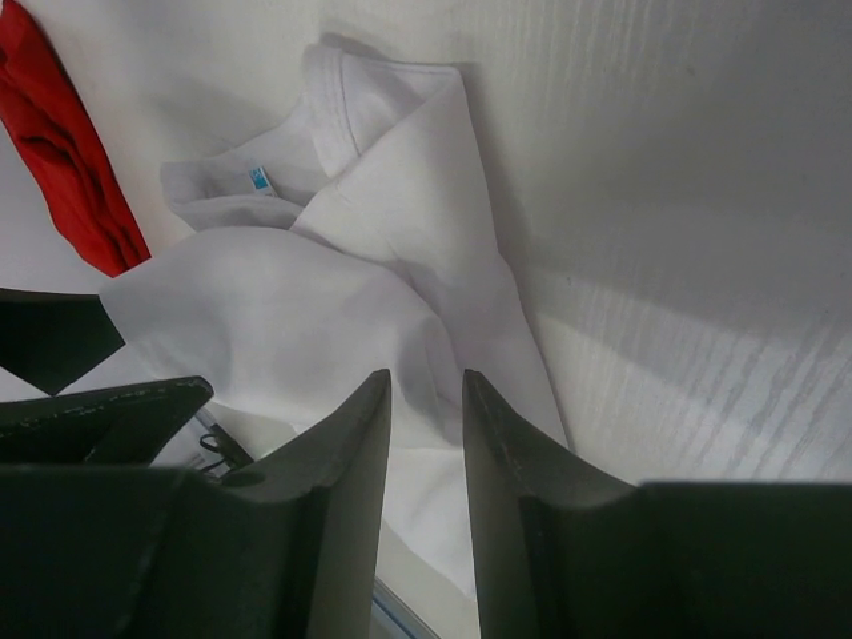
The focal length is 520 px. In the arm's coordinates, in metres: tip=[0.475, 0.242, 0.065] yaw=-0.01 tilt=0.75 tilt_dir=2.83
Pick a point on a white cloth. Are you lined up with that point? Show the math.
White cloth: pixel (280, 305)
Where the gripper would land if it went straight down: (490, 332)
Error right in the picture ≈ -0.086 m
Error up in the picture ≈ -0.018 m (as if seen from straight overhead; perspective puts the point's pixel above the landing spot)
Picture right, in the arm's axes = (cos(yaw), sin(yaw)) = (cos(-0.01), sin(-0.01)) = (1.000, -0.010)
Picture up, in the arm's axes = (-sin(yaw), cos(yaw)) = (0.010, 1.000)
Move = error right * picture right + error up * picture up = -0.086 * (1.000, -0.010) + (-0.018) * (0.010, 1.000) = (-0.086, -0.017) m
New position = tip + move = (0.475, 0.242) + (-0.086, -0.017) = (0.389, 0.225) m
Length of the move = sqrt((-0.086)^2 + (-0.017)^2) = 0.088 m
Lined up (within 0.02 m)? 0.088 >= 0.02, so no
